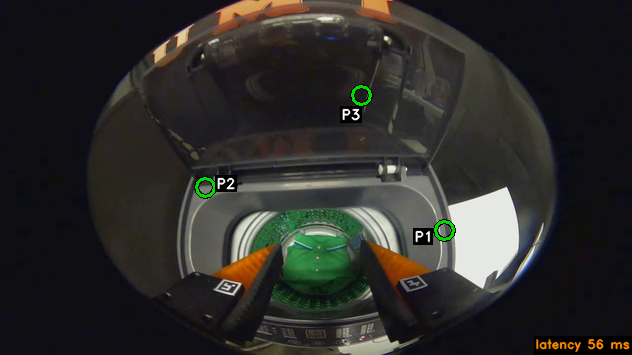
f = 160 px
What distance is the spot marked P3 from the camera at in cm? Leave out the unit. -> 14.7
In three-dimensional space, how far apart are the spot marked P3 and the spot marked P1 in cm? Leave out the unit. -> 23.1
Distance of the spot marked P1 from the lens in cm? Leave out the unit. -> 16.4
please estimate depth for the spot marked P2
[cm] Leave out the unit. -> 21.7
